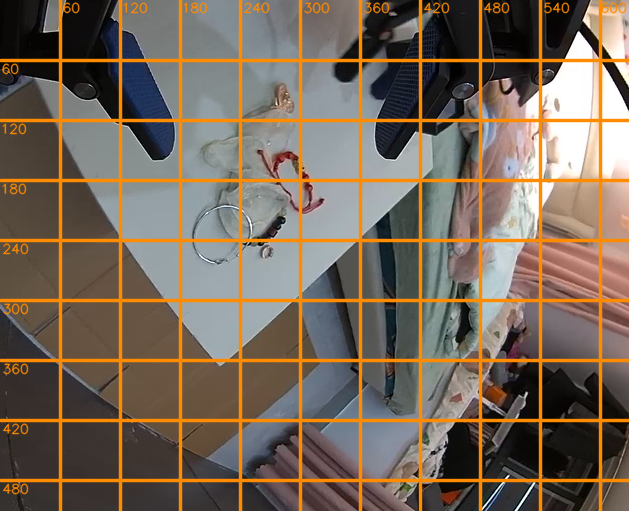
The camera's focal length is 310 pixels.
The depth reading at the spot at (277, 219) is 28.3 centimeters.
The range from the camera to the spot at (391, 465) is 129.7 centimeters.
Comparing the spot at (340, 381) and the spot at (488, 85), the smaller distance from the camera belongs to the spot at (488, 85).
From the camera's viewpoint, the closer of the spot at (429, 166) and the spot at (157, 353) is the spot at (429, 166).
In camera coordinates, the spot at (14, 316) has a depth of 42.1 centimeters.
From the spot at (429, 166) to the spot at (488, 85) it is 22.5 centimeters.
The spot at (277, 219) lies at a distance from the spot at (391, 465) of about 155.8 centimeters.
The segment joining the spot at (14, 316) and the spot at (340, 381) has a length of 152.5 centimeters.
